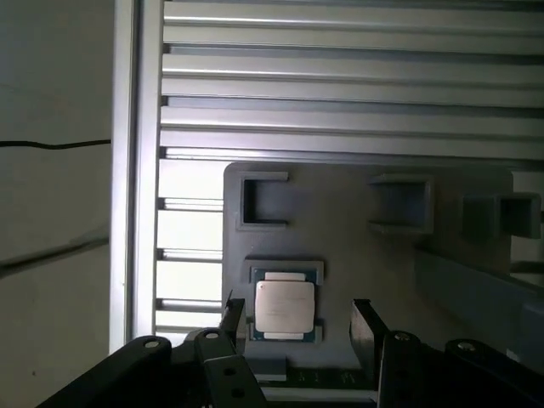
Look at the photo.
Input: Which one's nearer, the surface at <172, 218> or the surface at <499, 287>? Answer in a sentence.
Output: Comparing the surface at <172, 218> and the surface at <499, 287>, the smaller distance from the camera belongs to the surface at <499, 287>.
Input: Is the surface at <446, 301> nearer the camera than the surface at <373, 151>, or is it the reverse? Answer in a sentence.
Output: Of the two, the surface at <446, 301> and the surface at <373, 151>, the one nearest the camera is the surface at <446, 301>.
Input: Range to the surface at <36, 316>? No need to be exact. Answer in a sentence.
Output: Measured from the camera, the surface at <36, 316> is 111 cm away.
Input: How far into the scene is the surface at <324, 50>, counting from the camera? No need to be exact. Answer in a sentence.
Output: The distance between the lens and the surface at <324, 50> is 26 cm.
